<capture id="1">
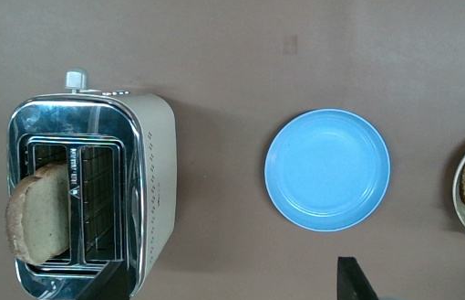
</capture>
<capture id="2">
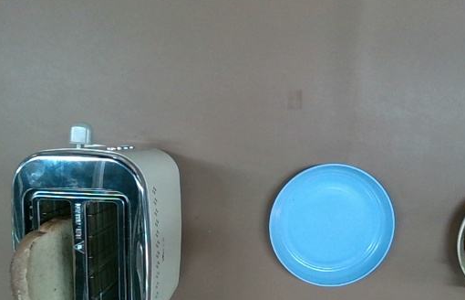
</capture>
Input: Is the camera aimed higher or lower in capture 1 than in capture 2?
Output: Lower
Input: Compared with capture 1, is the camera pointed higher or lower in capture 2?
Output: Higher
